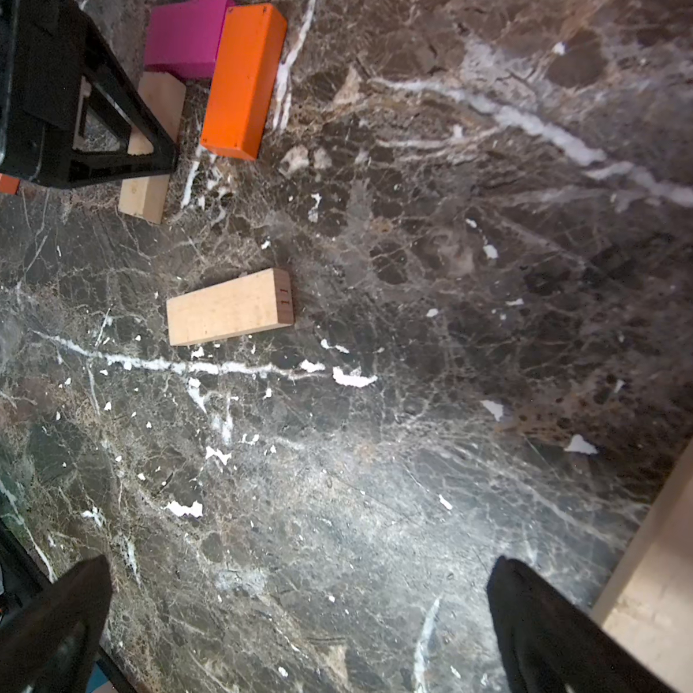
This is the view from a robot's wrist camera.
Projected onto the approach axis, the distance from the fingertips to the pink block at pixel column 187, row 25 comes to 19.4 centimetres.
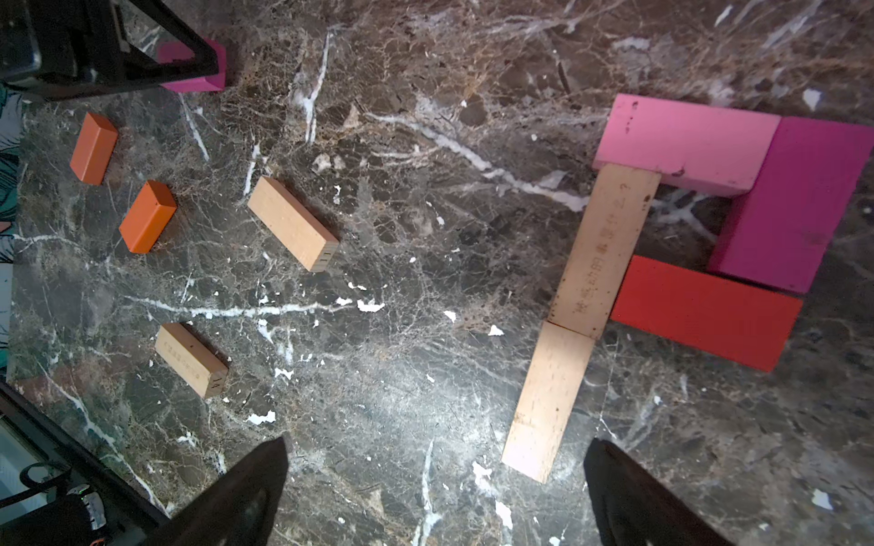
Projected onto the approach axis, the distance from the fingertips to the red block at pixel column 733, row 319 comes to 4.5 centimetres.
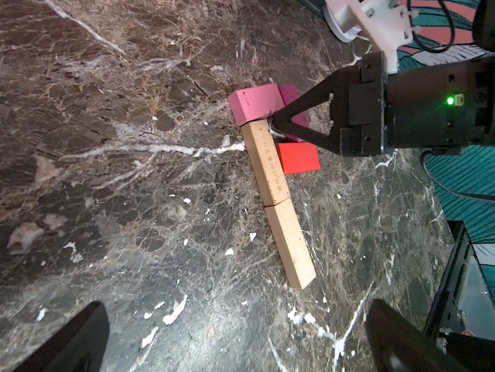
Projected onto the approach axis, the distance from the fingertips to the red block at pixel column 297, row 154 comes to 18.8 centimetres.
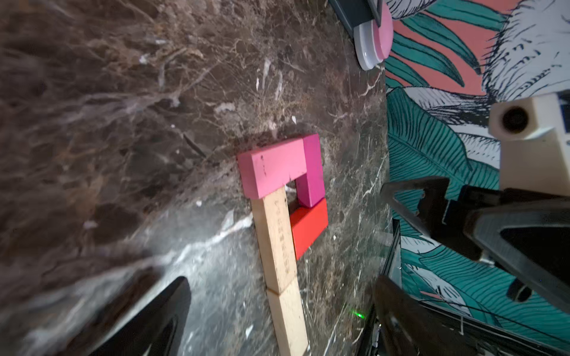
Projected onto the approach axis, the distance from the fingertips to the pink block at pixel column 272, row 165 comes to 6.5 centimetres.
